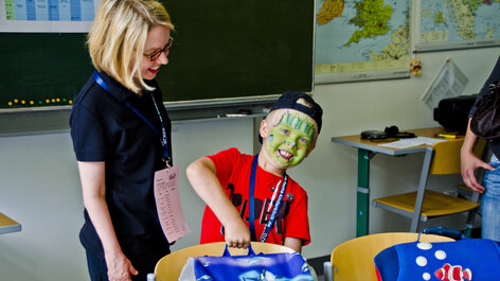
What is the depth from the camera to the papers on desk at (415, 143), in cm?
317.0
